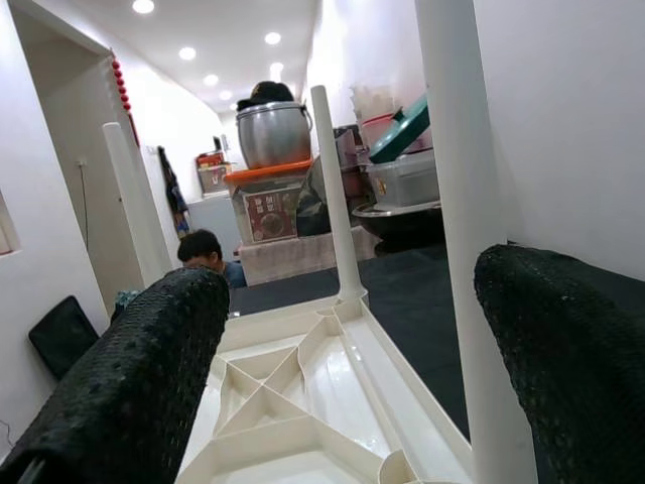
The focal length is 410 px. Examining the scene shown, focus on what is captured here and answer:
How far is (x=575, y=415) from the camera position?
66 mm

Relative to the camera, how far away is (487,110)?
220mm

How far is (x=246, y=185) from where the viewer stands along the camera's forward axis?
1450mm

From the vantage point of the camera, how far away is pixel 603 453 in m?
0.062

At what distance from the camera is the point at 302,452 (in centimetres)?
39.8

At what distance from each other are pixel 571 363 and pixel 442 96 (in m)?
0.182

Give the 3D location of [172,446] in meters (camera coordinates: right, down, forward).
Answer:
(-0.026, 0.035, 0.070)

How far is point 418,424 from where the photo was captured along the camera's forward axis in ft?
1.320

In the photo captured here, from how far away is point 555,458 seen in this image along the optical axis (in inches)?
2.88

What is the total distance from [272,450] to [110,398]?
1.275 ft

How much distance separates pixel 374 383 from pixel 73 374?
17.72 inches

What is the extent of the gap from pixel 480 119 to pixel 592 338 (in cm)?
17.7

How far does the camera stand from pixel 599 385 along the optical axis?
6.1cm

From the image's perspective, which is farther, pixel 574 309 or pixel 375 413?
pixel 375 413

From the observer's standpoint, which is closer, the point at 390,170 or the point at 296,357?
the point at 296,357

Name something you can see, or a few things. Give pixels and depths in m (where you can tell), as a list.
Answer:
- ribbed underside [303, 383]: 0.508 m
- big pot [273, 132]

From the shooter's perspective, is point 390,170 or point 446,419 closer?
point 446,419

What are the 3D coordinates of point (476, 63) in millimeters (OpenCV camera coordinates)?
(79, -93, 215)
